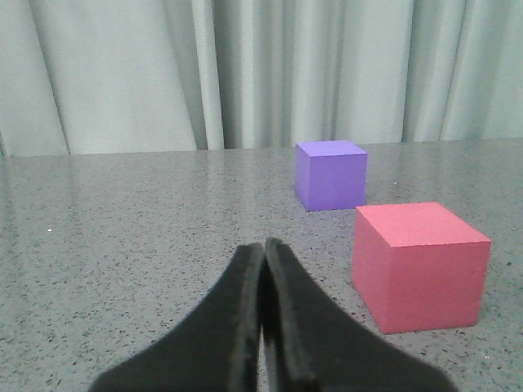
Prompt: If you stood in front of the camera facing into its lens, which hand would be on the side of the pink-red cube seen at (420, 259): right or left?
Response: left

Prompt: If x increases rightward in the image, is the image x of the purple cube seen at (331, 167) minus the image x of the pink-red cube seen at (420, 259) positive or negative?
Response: negative

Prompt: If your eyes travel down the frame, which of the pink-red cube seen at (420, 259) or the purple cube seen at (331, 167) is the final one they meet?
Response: the pink-red cube

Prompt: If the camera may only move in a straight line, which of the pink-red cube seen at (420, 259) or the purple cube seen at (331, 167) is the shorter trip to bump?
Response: the pink-red cube

